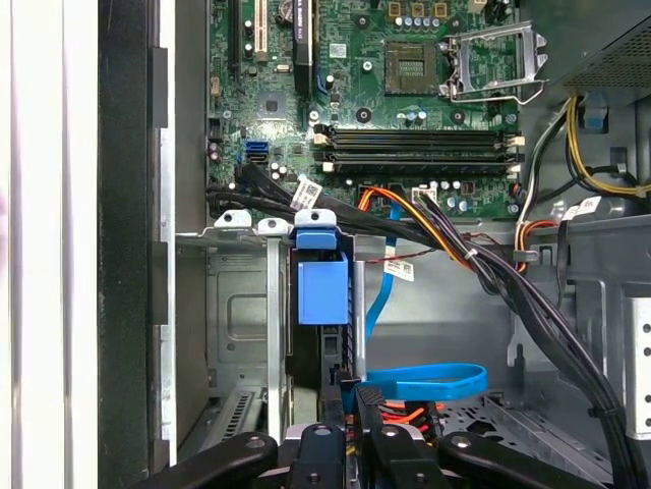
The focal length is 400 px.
i need the depth for point (564, 102)
Answer: It's roughly 12.7 in from the lens.
Checking: how far is point (274, 101) from my camera right now?
Answer: Depth: 12.2 in.
Let me know the depth of point (419, 332).
Answer: That's 13.1 in.
Estimate the distance between the camera and point (447, 340).
Answer: I'd say 13.1 in.
Need depth of point (233, 65) from the camera.
Answer: Roughly 11.9 in from the viewpoint.
Tell me the distance from the viewpoint to point (537, 72).
Answer: 11.8 in or so.
